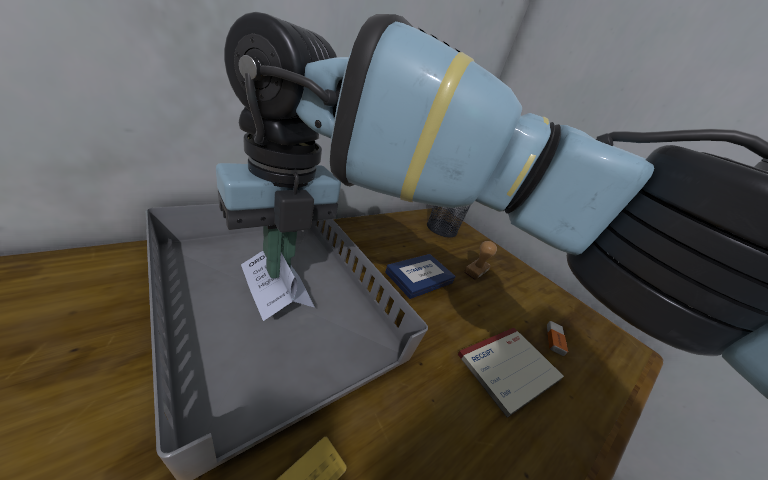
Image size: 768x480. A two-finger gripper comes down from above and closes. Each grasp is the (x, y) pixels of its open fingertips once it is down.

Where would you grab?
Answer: [[541, 332], [568, 345]]

